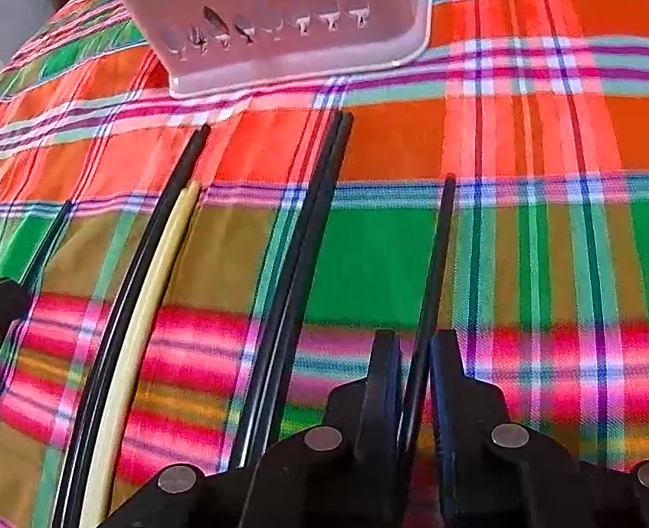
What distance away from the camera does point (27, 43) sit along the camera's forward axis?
0.45 metres

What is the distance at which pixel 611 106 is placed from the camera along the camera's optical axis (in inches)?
5.76

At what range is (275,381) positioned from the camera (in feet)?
0.47

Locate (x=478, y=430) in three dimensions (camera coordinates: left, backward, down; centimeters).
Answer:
(-2.8, -8.1, 3.2)

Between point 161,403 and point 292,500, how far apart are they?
0.316ft

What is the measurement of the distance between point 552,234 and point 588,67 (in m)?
0.09

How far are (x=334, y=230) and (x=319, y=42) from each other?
10.0 cm

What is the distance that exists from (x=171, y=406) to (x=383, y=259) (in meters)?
0.09

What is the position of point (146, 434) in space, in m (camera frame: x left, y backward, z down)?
(0.062, -0.147, 0.058)

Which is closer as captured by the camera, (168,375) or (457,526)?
(457,526)

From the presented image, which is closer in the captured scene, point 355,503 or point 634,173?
point 355,503

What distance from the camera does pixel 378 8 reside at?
0.597 ft

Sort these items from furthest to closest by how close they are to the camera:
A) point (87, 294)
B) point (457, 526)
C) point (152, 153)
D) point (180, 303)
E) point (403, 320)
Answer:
1. point (152, 153)
2. point (87, 294)
3. point (180, 303)
4. point (403, 320)
5. point (457, 526)

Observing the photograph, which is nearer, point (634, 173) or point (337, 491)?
point (337, 491)

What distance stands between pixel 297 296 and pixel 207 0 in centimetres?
14.4

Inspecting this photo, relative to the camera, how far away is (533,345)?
119mm

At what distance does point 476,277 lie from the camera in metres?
0.14

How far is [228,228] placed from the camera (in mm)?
179

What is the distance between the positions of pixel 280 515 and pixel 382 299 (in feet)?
0.28

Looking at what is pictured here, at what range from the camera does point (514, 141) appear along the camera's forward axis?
0.507ft

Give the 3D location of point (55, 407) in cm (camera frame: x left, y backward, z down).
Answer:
(11.4, -16.7, 6.0)

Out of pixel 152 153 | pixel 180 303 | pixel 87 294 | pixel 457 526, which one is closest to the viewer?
pixel 457 526

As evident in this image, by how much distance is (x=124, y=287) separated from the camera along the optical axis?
18.3 centimetres
